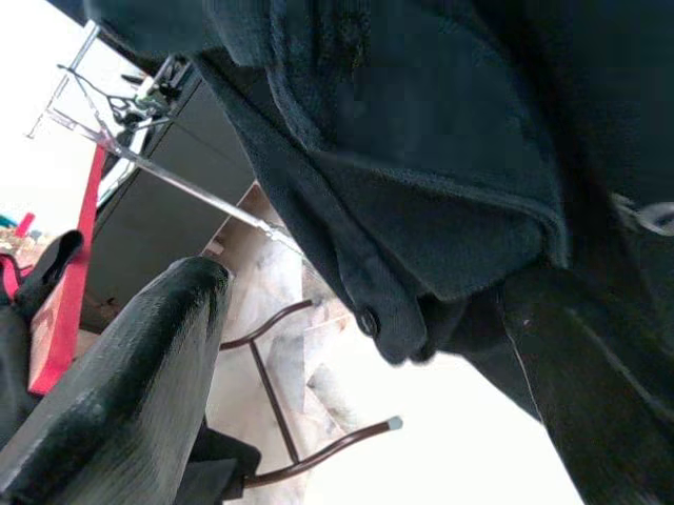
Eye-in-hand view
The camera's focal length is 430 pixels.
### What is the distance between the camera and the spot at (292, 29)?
0.066 m

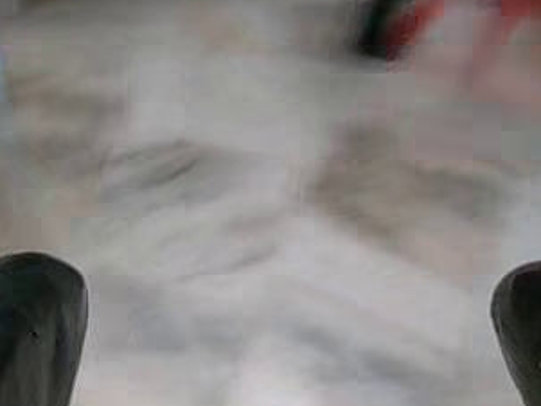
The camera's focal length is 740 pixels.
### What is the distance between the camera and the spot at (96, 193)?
1.065 m

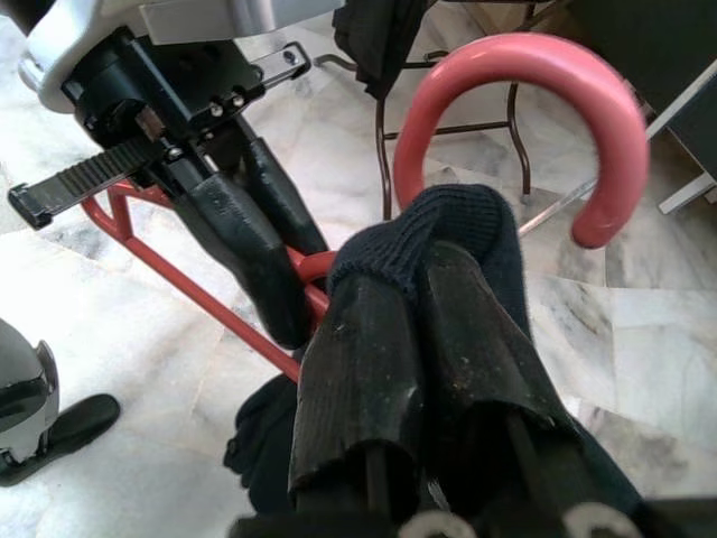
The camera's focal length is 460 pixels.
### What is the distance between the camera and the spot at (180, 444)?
0.752 m

